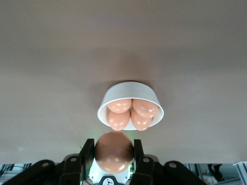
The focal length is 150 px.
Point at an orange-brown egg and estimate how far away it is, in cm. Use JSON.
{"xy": [114, 151], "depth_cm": 13.5}
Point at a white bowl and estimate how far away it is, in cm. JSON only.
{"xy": [129, 93], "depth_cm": 23.0}
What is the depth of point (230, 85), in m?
0.27
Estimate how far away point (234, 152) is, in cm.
59.5
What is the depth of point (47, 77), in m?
0.26
